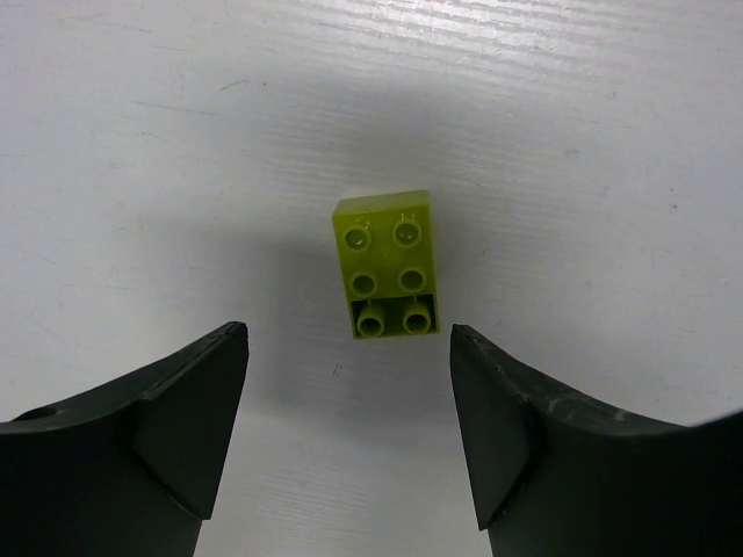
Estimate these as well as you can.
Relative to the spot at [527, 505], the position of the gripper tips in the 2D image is higher.
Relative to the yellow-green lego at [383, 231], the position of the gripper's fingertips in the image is lower.
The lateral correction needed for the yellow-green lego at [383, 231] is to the right.
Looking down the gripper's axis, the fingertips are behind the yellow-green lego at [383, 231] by 24 millimeters.
